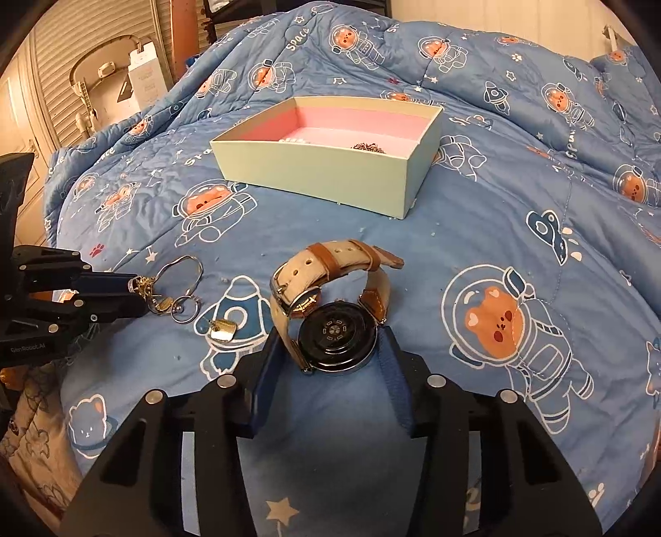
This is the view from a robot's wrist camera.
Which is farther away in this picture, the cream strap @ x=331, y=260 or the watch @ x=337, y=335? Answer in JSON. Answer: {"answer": "watch"}
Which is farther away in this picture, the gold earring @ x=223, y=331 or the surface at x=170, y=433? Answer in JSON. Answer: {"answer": "gold earring @ x=223, y=331"}
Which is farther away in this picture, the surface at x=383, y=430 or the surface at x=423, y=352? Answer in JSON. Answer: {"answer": "surface at x=423, y=352"}
